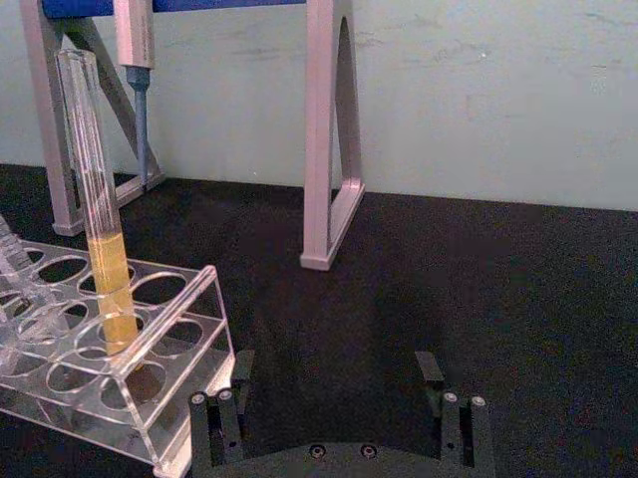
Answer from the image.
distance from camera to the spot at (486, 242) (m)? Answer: 0.366 meters
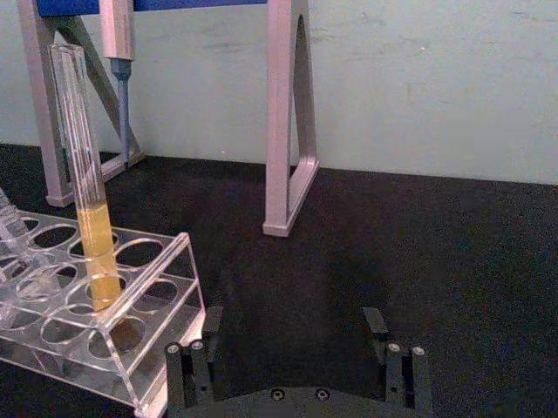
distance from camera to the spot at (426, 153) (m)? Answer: 0.435 meters
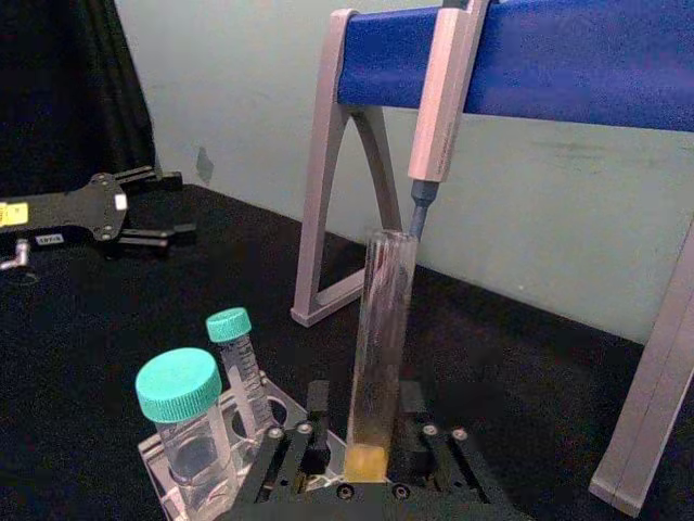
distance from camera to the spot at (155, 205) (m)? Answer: 0.769 meters
